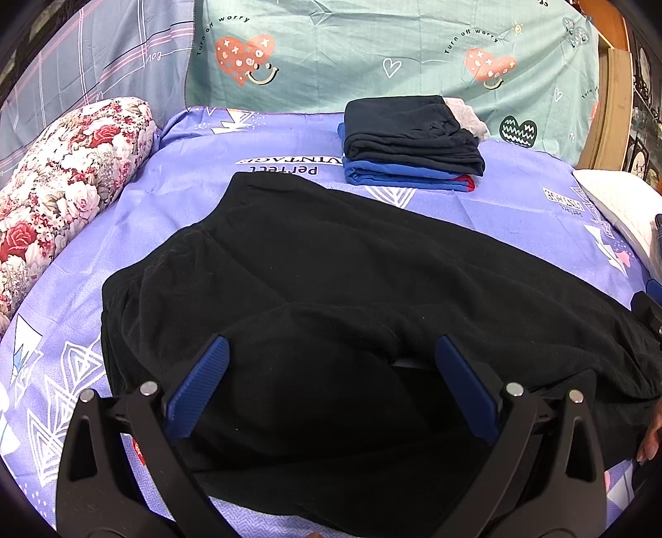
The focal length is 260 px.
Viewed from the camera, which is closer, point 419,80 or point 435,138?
point 435,138

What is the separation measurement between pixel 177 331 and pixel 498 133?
81.8cm

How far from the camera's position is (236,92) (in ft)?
1.592

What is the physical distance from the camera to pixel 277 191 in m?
0.285

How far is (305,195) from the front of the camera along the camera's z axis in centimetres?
27.8

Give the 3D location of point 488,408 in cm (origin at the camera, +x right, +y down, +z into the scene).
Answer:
(5.4, 4.9, 6.4)

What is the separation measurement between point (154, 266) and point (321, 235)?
16.4cm

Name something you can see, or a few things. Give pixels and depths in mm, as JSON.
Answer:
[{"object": "purple bedsheet", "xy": [517, 207], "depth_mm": 339}, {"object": "black pants", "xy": [331, 265], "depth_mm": 221}]

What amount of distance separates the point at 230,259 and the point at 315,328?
11.0cm

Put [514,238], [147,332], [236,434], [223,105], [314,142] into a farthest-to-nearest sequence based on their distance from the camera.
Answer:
[223,105] > [314,142] > [514,238] > [147,332] > [236,434]

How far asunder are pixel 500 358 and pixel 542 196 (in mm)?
436

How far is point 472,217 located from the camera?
0.307 metres

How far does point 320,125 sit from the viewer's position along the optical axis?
47.9 centimetres

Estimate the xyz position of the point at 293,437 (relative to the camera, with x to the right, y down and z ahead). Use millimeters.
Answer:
(-20, 96, 118)

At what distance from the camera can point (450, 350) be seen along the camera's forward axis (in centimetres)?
10.5

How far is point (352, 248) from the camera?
0.230 metres

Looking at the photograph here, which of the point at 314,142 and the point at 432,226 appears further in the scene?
the point at 314,142

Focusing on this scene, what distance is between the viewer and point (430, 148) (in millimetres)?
306
